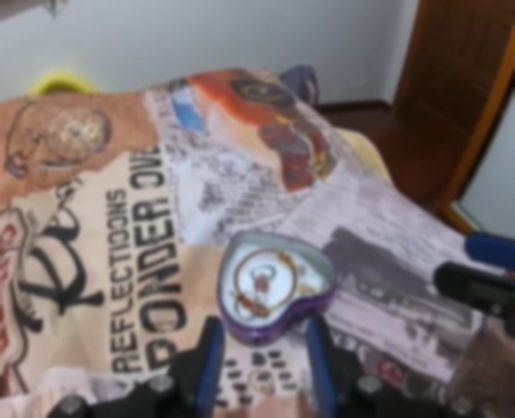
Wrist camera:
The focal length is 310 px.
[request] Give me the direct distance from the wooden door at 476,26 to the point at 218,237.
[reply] 1.924 meters
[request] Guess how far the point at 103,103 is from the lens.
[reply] 0.620 meters
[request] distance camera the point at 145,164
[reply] 0.360 meters
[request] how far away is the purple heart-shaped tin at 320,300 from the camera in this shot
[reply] 0.232 meters
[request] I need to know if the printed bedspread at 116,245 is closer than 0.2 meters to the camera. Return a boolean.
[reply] false
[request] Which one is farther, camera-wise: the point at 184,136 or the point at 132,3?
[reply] the point at 132,3
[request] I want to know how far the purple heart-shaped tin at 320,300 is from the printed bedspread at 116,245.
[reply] 0.201 meters
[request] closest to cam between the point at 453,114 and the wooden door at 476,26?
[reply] the wooden door at 476,26
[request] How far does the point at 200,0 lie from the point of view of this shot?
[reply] 1.120 meters
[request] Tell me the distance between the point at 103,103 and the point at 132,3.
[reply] 0.735 meters
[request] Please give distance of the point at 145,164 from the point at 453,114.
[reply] 1.886 meters
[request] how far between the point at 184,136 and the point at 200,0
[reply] 1.011 meters
